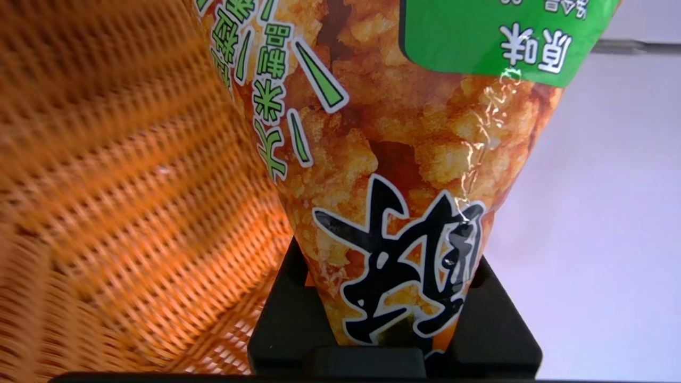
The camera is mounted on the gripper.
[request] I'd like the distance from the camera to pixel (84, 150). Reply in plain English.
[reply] 157 mm.
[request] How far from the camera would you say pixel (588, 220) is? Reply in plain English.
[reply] It's about 265 mm away.
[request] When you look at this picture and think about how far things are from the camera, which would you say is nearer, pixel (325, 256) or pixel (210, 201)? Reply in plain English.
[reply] pixel (325, 256)
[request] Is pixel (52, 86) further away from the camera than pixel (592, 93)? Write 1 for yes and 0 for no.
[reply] 0
